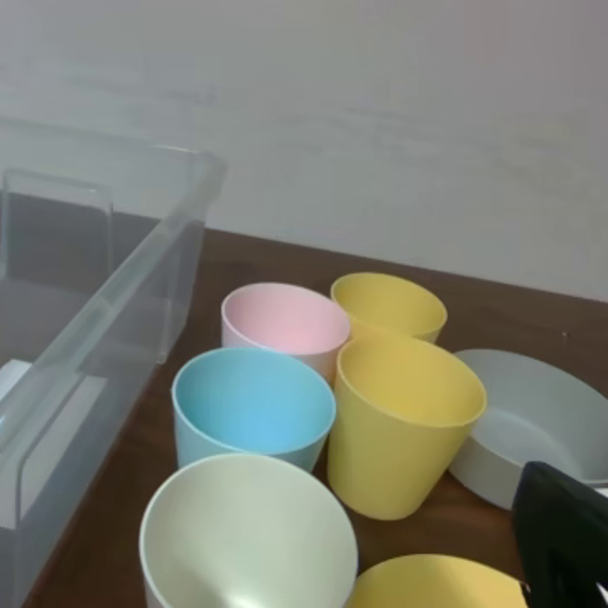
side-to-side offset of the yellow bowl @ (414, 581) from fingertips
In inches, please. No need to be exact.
3 inches to the right
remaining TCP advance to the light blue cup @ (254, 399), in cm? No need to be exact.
18 centimetres
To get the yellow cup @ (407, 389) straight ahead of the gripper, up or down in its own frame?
down
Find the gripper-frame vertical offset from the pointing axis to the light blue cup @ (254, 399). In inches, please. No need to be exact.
4 inches down
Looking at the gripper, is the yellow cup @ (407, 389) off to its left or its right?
right
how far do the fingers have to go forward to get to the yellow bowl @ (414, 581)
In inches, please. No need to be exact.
3 inches
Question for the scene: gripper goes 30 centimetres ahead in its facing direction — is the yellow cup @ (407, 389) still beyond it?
no
